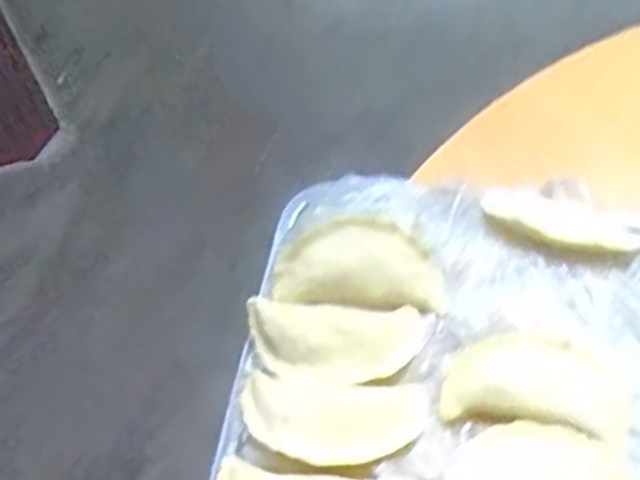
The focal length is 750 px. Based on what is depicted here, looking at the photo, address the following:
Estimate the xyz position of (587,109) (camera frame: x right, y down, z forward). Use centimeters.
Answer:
(22.3, -10.8, 61.9)

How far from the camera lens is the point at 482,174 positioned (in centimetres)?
58.9

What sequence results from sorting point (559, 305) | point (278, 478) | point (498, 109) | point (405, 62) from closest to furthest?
point (278, 478) → point (559, 305) → point (498, 109) → point (405, 62)

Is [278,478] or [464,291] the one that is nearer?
[278,478]

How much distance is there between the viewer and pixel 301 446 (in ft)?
1.39

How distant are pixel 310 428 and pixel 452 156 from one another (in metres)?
0.26

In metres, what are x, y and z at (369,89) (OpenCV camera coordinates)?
(0.124, -0.371, 1.865)

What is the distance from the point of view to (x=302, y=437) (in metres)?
0.43

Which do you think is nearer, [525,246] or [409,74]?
[525,246]

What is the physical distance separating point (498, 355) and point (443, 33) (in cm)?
151.4

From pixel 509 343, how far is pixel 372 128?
1476mm

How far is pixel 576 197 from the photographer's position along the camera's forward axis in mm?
530

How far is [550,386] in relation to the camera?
17.10 inches

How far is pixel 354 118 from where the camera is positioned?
74.01 inches

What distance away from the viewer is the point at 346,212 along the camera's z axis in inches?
20.07

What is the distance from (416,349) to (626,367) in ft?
0.42

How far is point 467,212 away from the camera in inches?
20.29

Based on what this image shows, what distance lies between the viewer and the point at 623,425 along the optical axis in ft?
1.41

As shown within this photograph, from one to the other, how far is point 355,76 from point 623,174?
1310 mm

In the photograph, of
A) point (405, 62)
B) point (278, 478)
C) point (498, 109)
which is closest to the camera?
point (278, 478)

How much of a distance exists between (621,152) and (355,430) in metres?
0.35

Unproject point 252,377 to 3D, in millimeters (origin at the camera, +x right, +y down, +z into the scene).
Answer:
(-42, 86, 469)

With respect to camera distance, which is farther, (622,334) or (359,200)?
(359,200)
